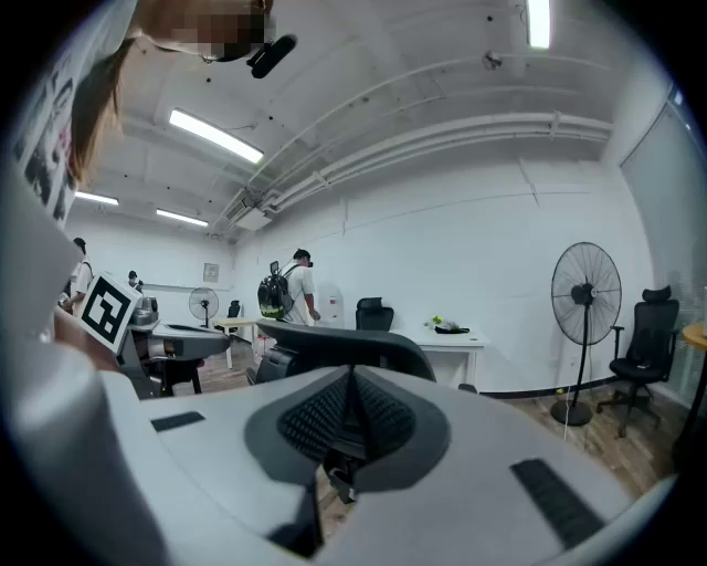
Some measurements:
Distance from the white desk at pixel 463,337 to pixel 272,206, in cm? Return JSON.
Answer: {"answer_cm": 349.8}
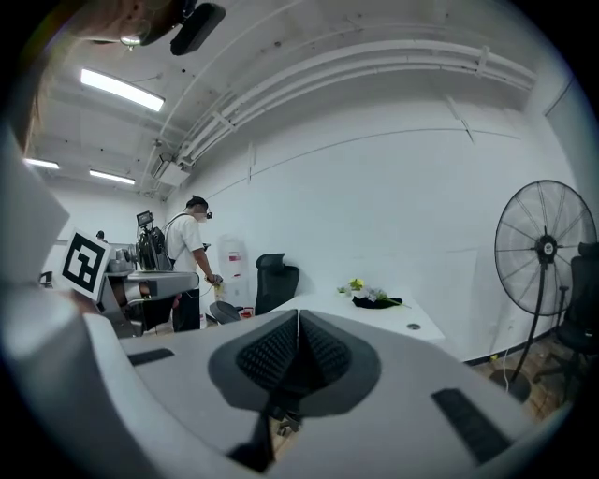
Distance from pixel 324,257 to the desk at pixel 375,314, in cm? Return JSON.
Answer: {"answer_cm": 61.9}
